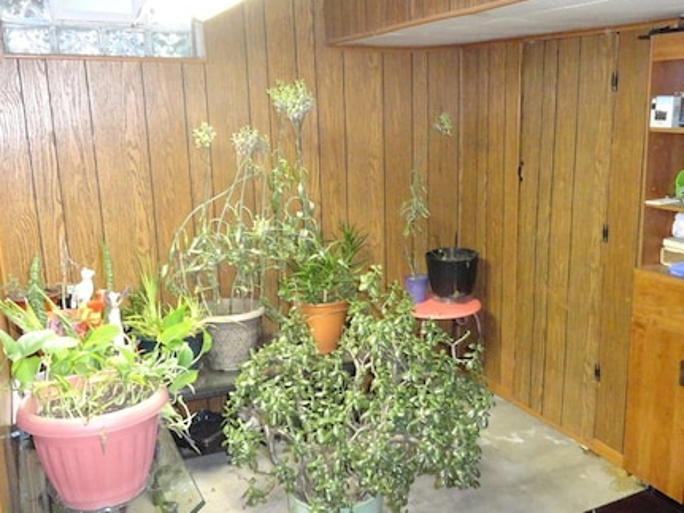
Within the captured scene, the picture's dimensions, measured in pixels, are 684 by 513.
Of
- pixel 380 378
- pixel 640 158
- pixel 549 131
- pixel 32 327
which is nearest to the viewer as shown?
pixel 32 327

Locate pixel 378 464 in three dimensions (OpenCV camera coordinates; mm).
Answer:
(115, 651, 2154)

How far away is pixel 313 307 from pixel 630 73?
1.70m

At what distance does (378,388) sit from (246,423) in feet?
1.50

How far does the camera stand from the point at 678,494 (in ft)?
8.59

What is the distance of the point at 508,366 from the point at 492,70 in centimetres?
161

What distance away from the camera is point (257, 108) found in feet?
11.3

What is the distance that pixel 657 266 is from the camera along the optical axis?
8.88 feet

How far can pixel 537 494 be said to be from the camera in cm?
289

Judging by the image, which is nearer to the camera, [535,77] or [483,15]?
[483,15]

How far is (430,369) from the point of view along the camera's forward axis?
2.30 metres

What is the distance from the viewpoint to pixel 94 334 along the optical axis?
159cm

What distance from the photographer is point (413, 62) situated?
3.73 m

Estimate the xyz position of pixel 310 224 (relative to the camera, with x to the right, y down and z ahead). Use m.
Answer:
(-0.14, -0.15, 3.25)

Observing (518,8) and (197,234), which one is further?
(197,234)

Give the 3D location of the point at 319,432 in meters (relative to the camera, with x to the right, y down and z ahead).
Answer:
(-0.07, 0.55, 2.15)

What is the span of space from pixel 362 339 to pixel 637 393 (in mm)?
1275

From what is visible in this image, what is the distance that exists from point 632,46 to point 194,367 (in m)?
2.33

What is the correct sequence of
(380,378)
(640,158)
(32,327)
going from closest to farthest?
(32,327)
(380,378)
(640,158)

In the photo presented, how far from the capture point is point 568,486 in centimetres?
293

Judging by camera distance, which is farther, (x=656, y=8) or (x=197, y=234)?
(x=197, y=234)

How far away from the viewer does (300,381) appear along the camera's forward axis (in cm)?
227

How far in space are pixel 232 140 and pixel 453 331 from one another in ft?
5.68
